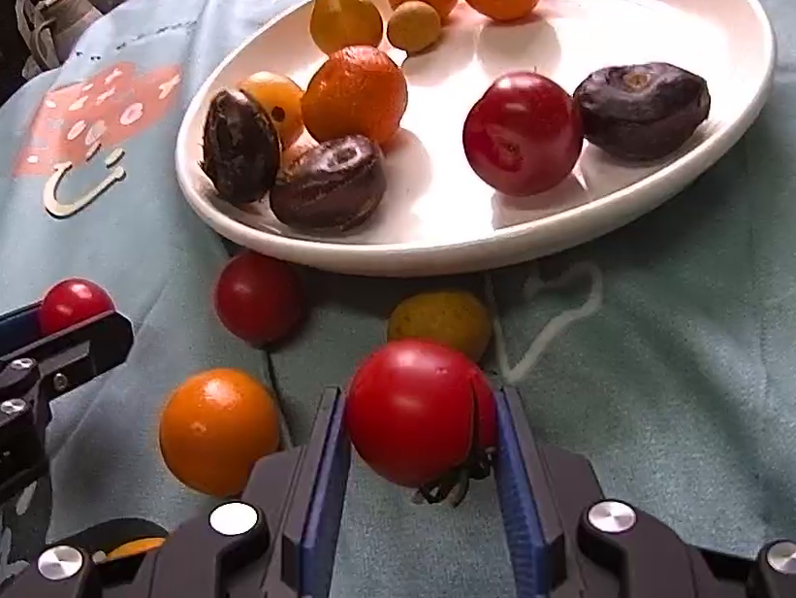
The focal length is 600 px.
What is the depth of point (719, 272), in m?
0.159
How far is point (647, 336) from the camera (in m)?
0.154
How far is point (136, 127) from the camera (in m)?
0.326
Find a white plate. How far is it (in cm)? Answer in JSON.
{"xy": [624, 0], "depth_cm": 27.1}
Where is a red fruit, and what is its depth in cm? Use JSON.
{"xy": [522, 136], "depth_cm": 17.4}
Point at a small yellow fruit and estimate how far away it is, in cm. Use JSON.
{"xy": [452, 319], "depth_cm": 15.9}
